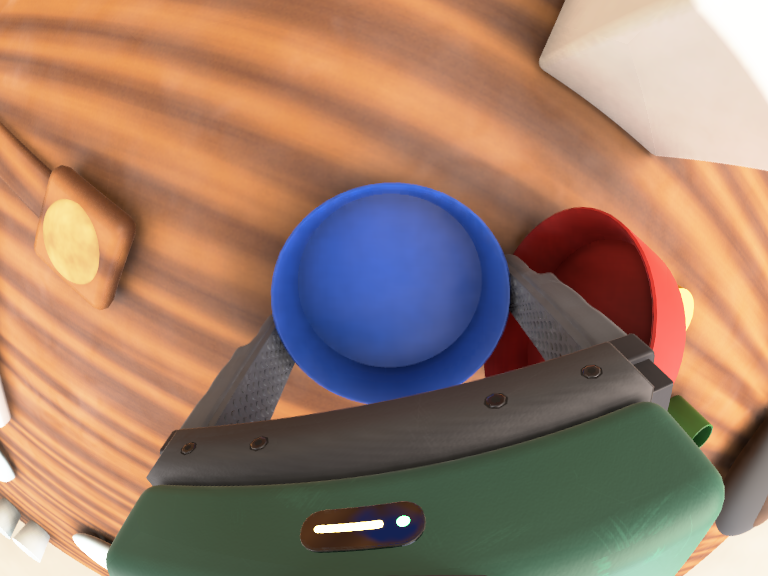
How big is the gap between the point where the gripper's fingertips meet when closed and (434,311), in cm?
2.1

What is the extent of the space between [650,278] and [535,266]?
8.5 cm

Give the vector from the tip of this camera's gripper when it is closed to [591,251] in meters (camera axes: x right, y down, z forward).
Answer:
(0.094, -0.026, -0.034)

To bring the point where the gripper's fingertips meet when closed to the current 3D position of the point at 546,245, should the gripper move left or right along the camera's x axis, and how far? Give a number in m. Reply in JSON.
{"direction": "right", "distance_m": 0.076}

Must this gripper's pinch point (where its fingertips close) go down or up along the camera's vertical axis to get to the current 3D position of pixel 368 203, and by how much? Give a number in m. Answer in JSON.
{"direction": "up", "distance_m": 0.047}

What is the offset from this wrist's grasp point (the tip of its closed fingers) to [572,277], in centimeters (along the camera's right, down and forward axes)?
(8.8, -1.4, -2.3)

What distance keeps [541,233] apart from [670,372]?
8.9cm

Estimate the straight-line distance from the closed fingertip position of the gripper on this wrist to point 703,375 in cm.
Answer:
27.8

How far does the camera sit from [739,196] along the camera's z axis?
164 mm

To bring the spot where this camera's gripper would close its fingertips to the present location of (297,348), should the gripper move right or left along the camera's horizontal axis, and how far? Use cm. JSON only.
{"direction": "left", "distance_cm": 4.5}

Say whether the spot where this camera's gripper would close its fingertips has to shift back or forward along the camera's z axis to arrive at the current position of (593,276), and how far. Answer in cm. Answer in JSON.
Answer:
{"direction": "back", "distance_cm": 3.7}

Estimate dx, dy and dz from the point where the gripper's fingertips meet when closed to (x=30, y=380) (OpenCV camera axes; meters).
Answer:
(-0.332, 0.077, 0.025)

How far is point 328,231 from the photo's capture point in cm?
16.4

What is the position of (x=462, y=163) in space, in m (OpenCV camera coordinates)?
(0.038, -0.060, 0.163)

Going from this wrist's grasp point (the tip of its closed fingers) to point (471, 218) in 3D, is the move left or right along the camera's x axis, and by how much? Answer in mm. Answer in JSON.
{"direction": "right", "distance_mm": 30}

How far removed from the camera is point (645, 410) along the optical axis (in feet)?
0.156

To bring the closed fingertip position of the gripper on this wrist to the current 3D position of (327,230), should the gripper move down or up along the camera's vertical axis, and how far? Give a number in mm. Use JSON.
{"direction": "up", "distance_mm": 35}

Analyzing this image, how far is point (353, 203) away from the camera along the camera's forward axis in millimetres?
160

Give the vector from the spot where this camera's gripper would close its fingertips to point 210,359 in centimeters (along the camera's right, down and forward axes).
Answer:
(-11.0, 3.5, 1.3)

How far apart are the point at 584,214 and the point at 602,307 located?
4.2 cm
